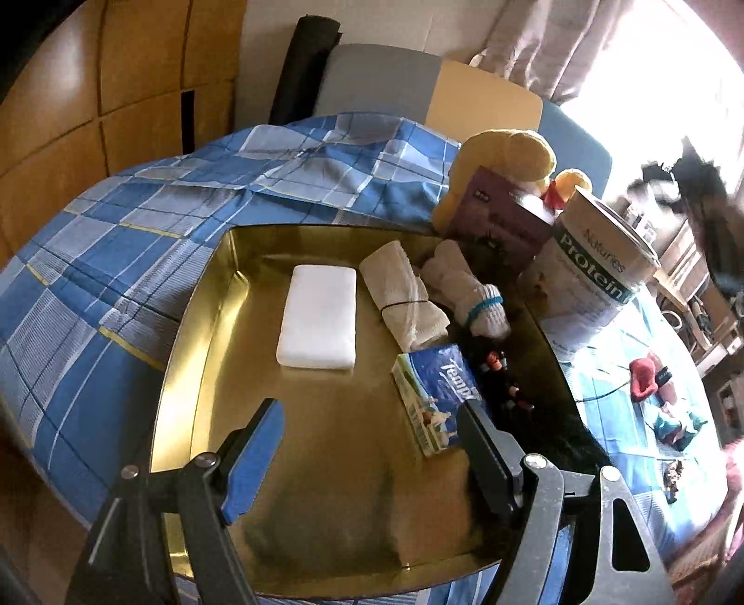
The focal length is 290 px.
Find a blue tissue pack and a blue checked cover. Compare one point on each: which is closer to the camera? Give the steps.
Blue tissue pack: at (435, 381), depth ≈ 18.8 cm
Blue checked cover: at (138, 270), depth ≈ 24.6 cm
Depths: 18.8 < 24.6
Closer to the camera: blue tissue pack
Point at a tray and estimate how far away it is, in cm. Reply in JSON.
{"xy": [349, 515], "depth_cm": 14.9}
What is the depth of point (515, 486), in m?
0.06
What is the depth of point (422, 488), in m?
0.17
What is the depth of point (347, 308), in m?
0.23
